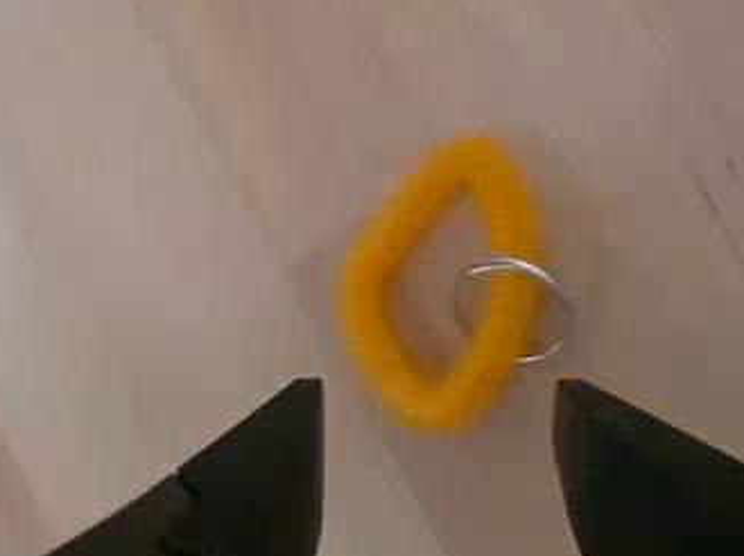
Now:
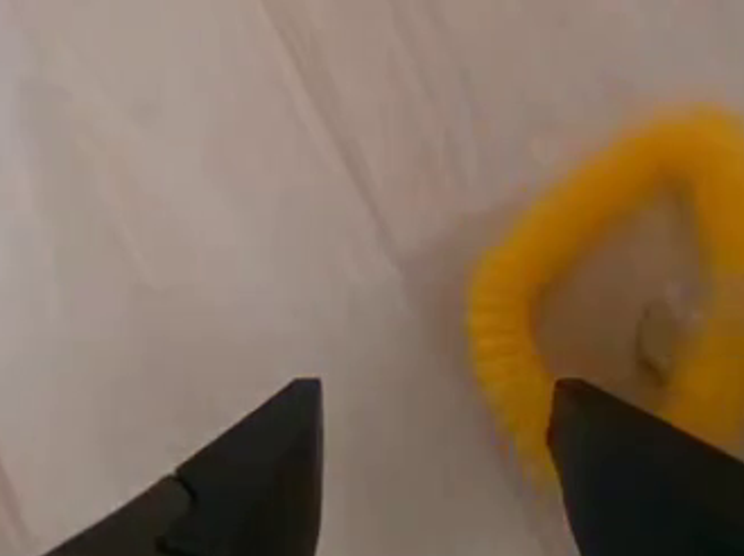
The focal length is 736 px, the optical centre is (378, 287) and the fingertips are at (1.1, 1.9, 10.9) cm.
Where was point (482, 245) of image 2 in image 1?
[343, 251]
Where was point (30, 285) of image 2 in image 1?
[17, 301]
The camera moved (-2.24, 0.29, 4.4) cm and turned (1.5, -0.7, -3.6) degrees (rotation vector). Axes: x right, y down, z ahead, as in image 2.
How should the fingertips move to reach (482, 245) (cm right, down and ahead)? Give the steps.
In image 1: (343, 251)
Lens distortion: small
Without the rotation = (343, 251) rotated by (-1.5, 0.7, 3.6) degrees = (354, 268)
Shift in x = 354 - 482 = -128 px
Pixels from centre = 354 - 378 = -24 px
Depth = (focal length * move right - pixels from centre * move ahead) / shift = (736 * (-2.24) - (-24) * 4.4) / (-128) = (-1648.64 - (-105.6)) / (-128) = -1543.04 / (-128) = 12.1 cm
Right of the camera = (x - centre x) * depth / focal length = (482 - 378) * 12.1 / 736 = 1.7 cm
Down from the camera = (y - centre y) * depth / focal length = (245 - 287) * 12.1 / 736 = -0.7 cm
Offset = (right, down, depth) - fingertips = (1.7, -0.7, 12.1) - (1.1, 1.9, 10.9) = (0.6, -2.6, 1.2) cm
If I closed now, would that point be between the fingertips? no
